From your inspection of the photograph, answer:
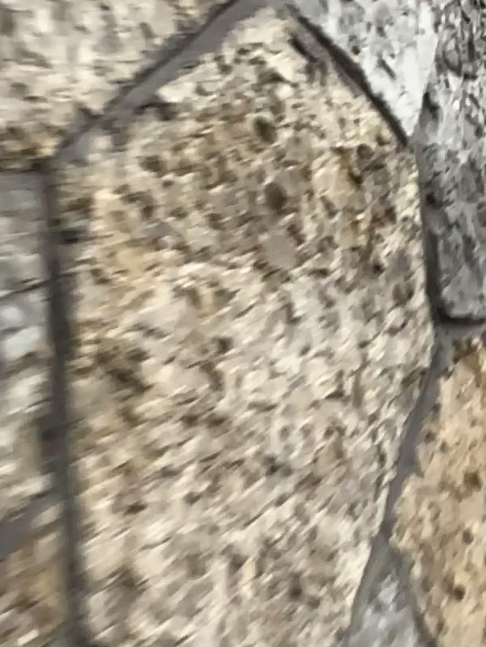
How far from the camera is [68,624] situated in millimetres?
883

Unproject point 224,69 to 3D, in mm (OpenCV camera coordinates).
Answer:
(-14, -202, 1027)

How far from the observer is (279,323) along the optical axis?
1.09 m

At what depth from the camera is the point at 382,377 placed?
4.05ft

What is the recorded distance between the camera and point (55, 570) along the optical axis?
0.87 meters

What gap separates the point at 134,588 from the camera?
0.94m

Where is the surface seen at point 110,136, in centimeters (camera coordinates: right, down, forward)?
(-9, -13, 91)

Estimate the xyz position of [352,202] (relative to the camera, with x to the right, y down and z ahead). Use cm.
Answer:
(10, -11, 119)

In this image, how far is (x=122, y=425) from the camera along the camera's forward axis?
3.04 ft

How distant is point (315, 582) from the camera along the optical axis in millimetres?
1143

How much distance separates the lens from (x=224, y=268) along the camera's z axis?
1.02 m

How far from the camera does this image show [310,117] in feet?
3.69
